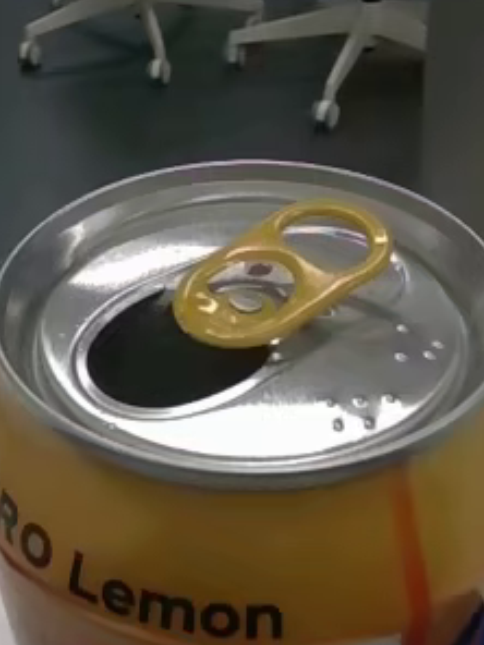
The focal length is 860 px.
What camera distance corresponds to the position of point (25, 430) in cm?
8.2

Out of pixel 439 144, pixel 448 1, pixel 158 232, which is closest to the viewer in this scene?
pixel 158 232

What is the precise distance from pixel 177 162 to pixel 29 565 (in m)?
1.79

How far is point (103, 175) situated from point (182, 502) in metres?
1.78

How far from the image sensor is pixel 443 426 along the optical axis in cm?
7.8

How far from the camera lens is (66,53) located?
2.30 meters

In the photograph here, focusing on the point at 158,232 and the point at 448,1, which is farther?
the point at 448,1

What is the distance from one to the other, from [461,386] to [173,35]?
242.5cm

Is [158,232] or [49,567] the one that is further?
[158,232]

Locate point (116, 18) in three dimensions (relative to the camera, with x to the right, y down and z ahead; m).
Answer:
(-0.361, -0.864, 2.486)

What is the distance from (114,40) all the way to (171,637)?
7.993 feet

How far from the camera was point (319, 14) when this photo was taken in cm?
214.5

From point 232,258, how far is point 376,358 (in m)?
0.02

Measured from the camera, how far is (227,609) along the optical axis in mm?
77

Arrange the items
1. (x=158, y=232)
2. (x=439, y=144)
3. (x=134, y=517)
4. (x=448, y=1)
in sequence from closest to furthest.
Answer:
(x=134, y=517) < (x=158, y=232) < (x=448, y=1) < (x=439, y=144)

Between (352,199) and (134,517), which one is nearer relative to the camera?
(134,517)

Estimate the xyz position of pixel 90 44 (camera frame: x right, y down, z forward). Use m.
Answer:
(-0.413, -0.750, 2.350)

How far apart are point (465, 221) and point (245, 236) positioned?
0.13 meters

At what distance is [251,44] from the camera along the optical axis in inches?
90.81

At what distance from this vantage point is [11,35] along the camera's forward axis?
2408 mm

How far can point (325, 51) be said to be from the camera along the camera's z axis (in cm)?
225.7

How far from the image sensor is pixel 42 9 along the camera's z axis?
2.57 m

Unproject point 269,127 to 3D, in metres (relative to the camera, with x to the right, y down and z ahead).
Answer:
(0.057, -0.429, 1.950)
